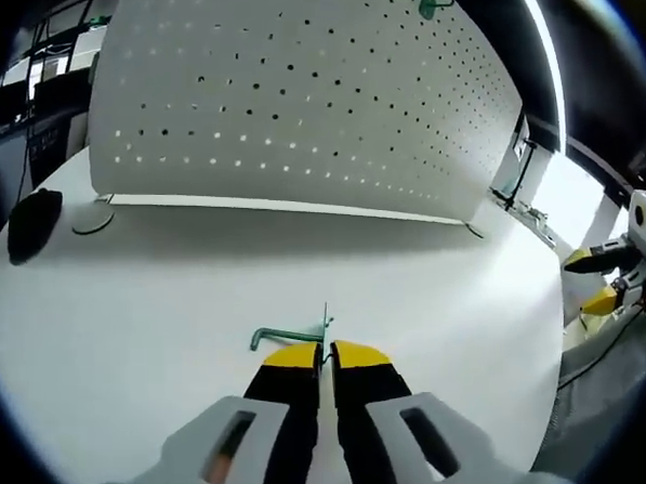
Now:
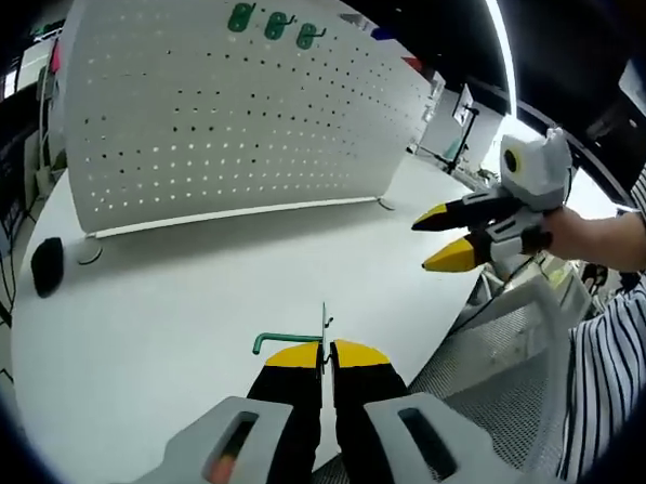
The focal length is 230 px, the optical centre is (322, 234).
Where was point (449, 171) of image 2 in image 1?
[507, 208]
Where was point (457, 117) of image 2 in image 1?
[516, 150]
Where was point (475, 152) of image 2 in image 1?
[526, 189]
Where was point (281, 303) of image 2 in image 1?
[398, 352]
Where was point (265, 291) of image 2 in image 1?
[372, 331]
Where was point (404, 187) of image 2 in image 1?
[479, 217]
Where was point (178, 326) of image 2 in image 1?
[208, 383]
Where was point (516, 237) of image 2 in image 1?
moved
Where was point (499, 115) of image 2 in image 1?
[548, 152]
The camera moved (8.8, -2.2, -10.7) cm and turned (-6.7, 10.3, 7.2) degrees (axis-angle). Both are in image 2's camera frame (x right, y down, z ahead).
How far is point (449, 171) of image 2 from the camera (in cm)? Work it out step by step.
Match in image 1: (507, 208)
Lens distortion: too large to triangulate
Estimated depth ≈ 191.5 cm
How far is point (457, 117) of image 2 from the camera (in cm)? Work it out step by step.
Match in image 1: (516, 150)
Lens distortion: too large to triangulate
Estimated depth ≈ 162.8 cm
